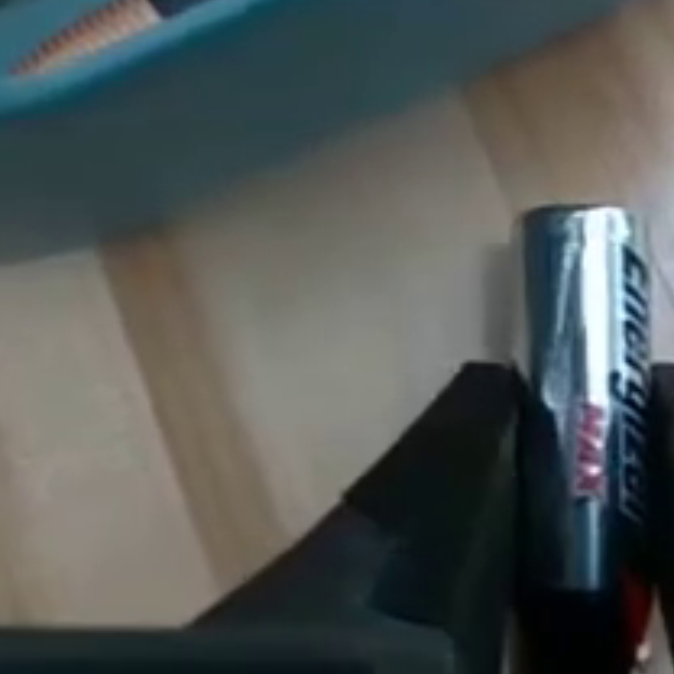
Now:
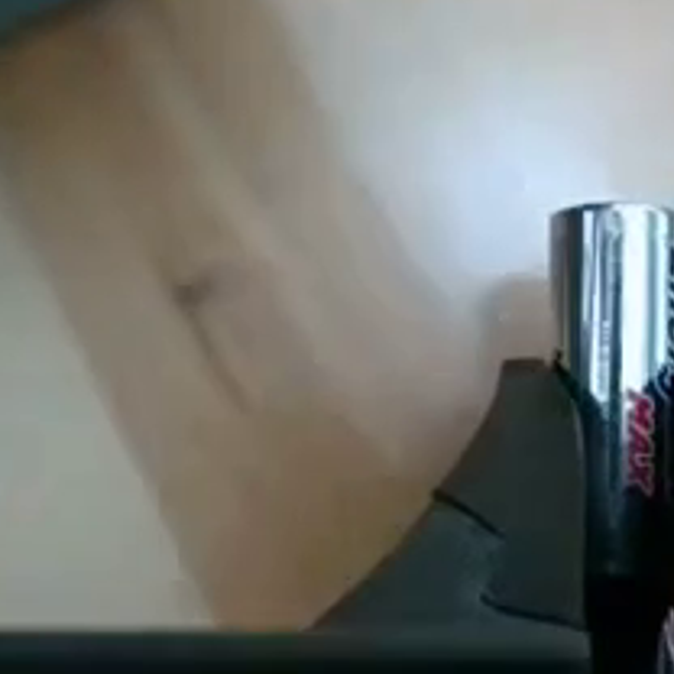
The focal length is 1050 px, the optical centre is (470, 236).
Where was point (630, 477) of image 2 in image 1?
on the gripper
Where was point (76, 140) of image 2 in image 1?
[573, 147]
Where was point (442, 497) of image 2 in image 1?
on the gripper
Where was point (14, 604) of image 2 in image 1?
hidden
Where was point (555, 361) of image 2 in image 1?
on the gripper
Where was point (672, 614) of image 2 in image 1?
on the gripper
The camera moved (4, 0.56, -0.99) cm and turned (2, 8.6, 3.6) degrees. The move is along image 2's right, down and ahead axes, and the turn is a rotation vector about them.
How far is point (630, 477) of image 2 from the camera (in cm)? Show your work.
Match in image 1: it moves with the camera, so can't triangulate
Depth ≈ 7.8 cm
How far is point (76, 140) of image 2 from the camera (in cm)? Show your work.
Match in image 1: (573, 147)
Lens distortion: small
Corrected for the turn = (573, 147) rotated by (-2, -8.6, -3.6) degrees = (410, 183)
Shift in x = 410 - 76 = 334 px
Pixels from centre = 410 - 470 = -60 px
Depth = (focal length × move right - pixels from centre × move ahead) / shift = (1050 × 4 - (-60) × (-0.99)) / 334 = (4200 - 59.4) / 334 = 4140.6 / 334 = 12.4 cm
